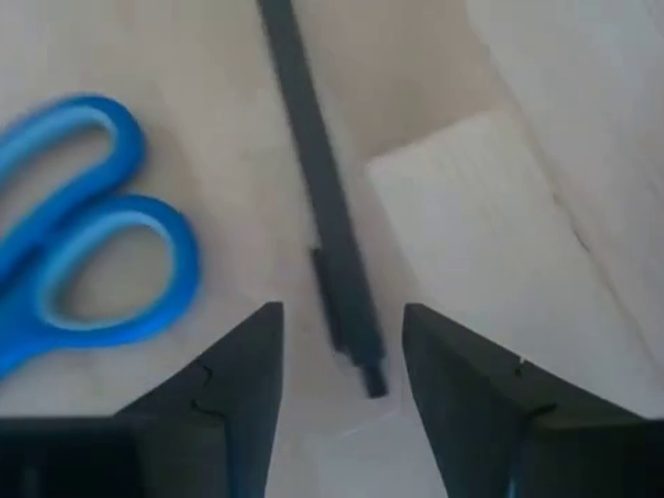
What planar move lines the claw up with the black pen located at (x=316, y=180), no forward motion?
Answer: Left: 10 mm, up: 26 mm
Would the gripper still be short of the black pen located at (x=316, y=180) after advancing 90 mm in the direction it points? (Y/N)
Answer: N
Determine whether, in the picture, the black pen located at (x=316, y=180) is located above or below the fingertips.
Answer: Above
